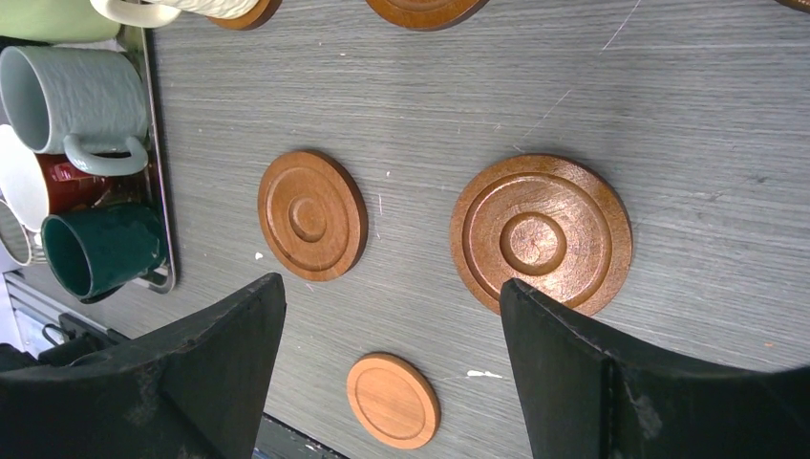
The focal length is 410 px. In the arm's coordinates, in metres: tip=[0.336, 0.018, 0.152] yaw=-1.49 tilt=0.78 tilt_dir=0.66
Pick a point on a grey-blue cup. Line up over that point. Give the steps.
Grey-blue cup: at (72, 90)
Going straight down, the gripper lands at: (493, 218)
Offset right in the picture ≈ -0.364 m
Offset up in the picture ≈ 0.089 m
Picture right, in the arm's axes = (cos(yaw), sin(yaw)) = (cos(-1.49), sin(-1.49)) = (0.081, -0.997)
Picture up, in the arm's axes = (-sin(yaw), cos(yaw)) = (0.997, 0.081)
Move = offset right · picture right + offset up · picture up = -0.364 · (0.081, -0.997) + 0.089 · (0.997, 0.081) = (0.059, 0.370) m
Target = tip + move = (0.336, 0.018) + (0.059, 0.370) = (0.395, 0.388) m
Distance to move = √(0.059² + 0.370²) = 0.375 m
Lined up to begin with (within 0.02 m)? 0.375 ≥ 0.02, so no
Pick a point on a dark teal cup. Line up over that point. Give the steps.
Dark teal cup: at (105, 241)
Going straight down, the gripper lands at: (493, 218)
Offset right in the picture ≈ -0.376 m
Offset up in the picture ≈ -0.053 m
Picture right, in the arm's axes = (cos(yaw), sin(yaw)) = (cos(-1.49), sin(-1.49)) = (0.081, -0.997)
Picture up, in the arm's axes = (-sin(yaw), cos(yaw)) = (0.997, 0.081)
Move = offset right · picture right + offset up · picture up = -0.376 · (0.081, -0.997) + (-0.053) · (0.997, 0.081) = (-0.083, 0.371) m
Target = tip + move = (0.336, 0.018) + (-0.083, 0.371) = (0.253, 0.389) m
Distance to move = √((-0.083)² + 0.371²) = 0.380 m
Lined up to begin with (within 0.02 m)? 0.380 ≥ 0.02, so no
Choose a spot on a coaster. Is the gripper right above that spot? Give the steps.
Coaster: at (541, 222)
Going straight down, the gripper lands at: (493, 218)
Offset right in the picture ≈ 0.029 m
Offset up in the picture ≈ 0.001 m
Picture right, in the arm's axes = (cos(yaw), sin(yaw)) = (cos(-1.49), sin(-1.49)) = (0.081, -0.997)
Picture up, in the arm's axes = (-sin(yaw), cos(yaw)) = (0.997, 0.081)
Move = offset right · picture right + offset up · picture up = 0.029 · (0.081, -0.997) + 0.001 · (0.997, 0.081) = (0.003, -0.029) m
Target = tip + move = (0.336, 0.018) + (0.003, -0.029) = (0.339, -0.011) m
Distance to move = √(0.003² + (-0.029)²) = 0.029 m
Lined up (within 0.02 m)? 0.029 ≥ 0.02, so no
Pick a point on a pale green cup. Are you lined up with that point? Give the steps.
Pale green cup: at (54, 21)
Going straight down, the gripper lands at: (493, 218)
Offset right in the picture ≈ -0.373 m
Offset up in the picture ≈ 0.145 m
Picture right, in the arm's axes = (cos(yaw), sin(yaw)) = (cos(-1.49), sin(-1.49)) = (0.081, -0.997)
Picture up, in the arm's axes = (-sin(yaw), cos(yaw)) = (0.997, 0.081)
Move = offset right · picture right + offset up · picture up = -0.373 · (0.081, -0.997) + 0.145 · (0.997, 0.081) = (0.114, 0.384) m
Target = tip + move = (0.336, 0.018) + (0.114, 0.384) = (0.450, 0.402) m
Distance to move = √(0.114² + 0.384²) = 0.401 m
Lined up (within 0.02 m)? 0.401 ≥ 0.02, so no
